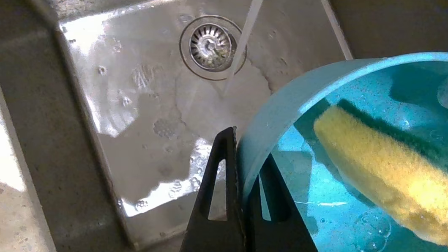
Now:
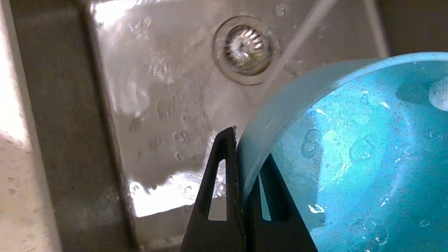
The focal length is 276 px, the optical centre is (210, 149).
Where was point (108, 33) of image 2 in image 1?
[80, 48]
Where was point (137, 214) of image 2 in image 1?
[128, 214]
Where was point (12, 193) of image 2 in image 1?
[0, 192]
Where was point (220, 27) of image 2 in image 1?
[185, 29]
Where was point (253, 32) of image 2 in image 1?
[216, 31]
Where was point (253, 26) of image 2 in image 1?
[216, 24]
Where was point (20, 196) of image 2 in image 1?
[9, 194]
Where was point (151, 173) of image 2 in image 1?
[136, 172]
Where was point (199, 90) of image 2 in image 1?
[172, 90]
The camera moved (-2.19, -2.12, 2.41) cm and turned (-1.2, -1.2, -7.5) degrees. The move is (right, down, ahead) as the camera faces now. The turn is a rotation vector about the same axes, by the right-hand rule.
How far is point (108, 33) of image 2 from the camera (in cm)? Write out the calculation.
In image 1: (80, 48)
Lens distortion: small
Without the rotation = (80, 48) rotated by (1.2, 1.2, 7.5) degrees = (101, 27)
Shift in x = 101 - 108 = -7 px, too small to triangulate
Depth by eye: about 41.2 cm
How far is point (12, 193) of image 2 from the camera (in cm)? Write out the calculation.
In image 1: (0, 192)
Lens distortion: small
Without the rotation = (0, 192) rotated by (1.2, 1.2, 7.5) degrees = (6, 159)
Shift in y = 159 - 193 = -34 px
Pixels from centre = 159 - 149 = 10 px
Depth = (focal length * move down - pixels from centre * move ahead) / shift = (276 * (-2.12) - 10 * 2.41) / (-34) = (-585.12 - 24.1) / (-34) = -609.22 / (-34) = 17.9 cm
